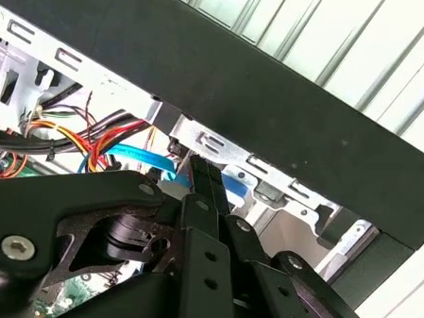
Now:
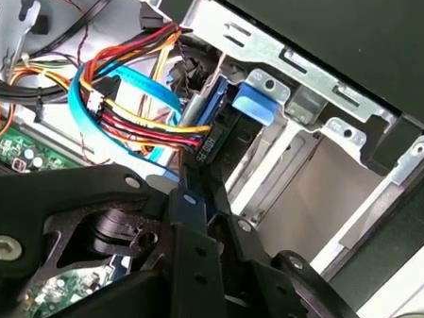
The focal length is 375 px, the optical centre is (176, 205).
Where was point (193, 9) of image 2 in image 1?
[178, 124]
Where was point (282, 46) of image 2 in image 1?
[248, 154]
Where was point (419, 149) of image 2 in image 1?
[358, 229]
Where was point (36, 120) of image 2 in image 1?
[47, 159]
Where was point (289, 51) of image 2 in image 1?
[254, 158]
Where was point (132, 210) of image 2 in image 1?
moved
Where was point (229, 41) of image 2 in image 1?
[207, 148]
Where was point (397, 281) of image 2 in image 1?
[372, 303]
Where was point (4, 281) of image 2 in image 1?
on the gripper
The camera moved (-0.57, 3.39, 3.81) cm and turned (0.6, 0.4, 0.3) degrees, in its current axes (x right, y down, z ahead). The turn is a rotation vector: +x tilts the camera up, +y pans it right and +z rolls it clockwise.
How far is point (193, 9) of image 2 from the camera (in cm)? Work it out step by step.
In image 1: (178, 124)
Lens distortion: small
Corrected for the turn = (178, 124) rotated by (-0.6, -0.4, -0.3) degrees = (175, 128)
Disparity in y = 128 − 9 = 119 px
Pixels from centre = 128 − 205 = -77 px
Depth = (focal length × move down − pixels from centre × move ahead) ÷ disparity = (375 × 3.39 − (-77) × 3.81) ÷ 119 = (1271.25 − (-293.37)) ÷ 119 = 1564.62 ÷ 119 = 13.1 cm
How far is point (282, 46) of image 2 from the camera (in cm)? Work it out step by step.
In image 1: (248, 154)
Lens distortion: small
Corrected for the turn = (248, 154) rotated by (-0.6, -0.4, -0.3) degrees = (245, 158)
Disparity in y = 158 − 46 = 112 px
Pixels from centre = 158 − 205 = -47 px
Depth = (focal length × move down − pixels from centre × move ahead) ÷ disparity = (375 × 3.39 − (-47) × 3.81) ÷ 112 = (1271.25 − (-179.07)) ÷ 112 = 1450.32 ÷ 112 = 12.9 cm
